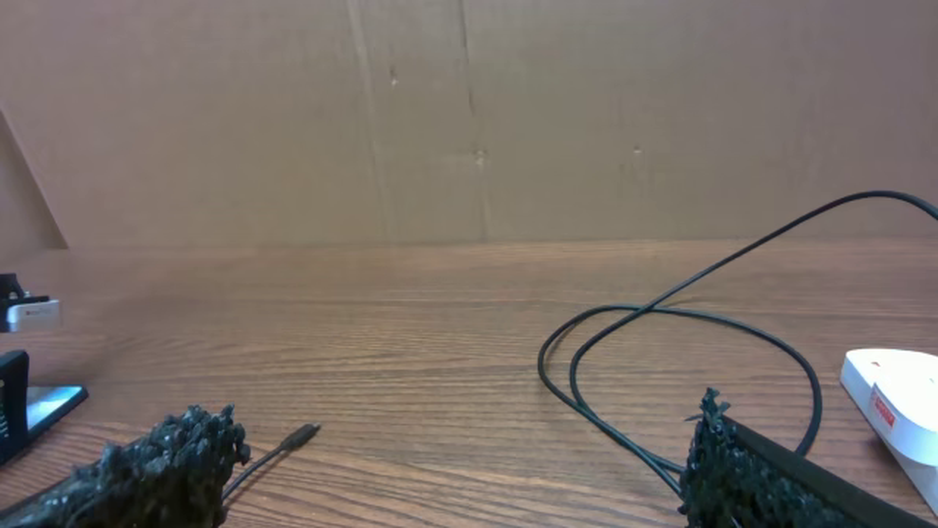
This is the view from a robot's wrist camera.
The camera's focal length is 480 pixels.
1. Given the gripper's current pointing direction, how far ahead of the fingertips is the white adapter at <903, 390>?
The white adapter at <903, 390> is 5.6 in ahead.
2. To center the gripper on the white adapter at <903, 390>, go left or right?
Right, judging by the image.
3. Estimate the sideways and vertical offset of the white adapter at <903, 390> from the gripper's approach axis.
It's 9.7 in right and 4.1 in down.
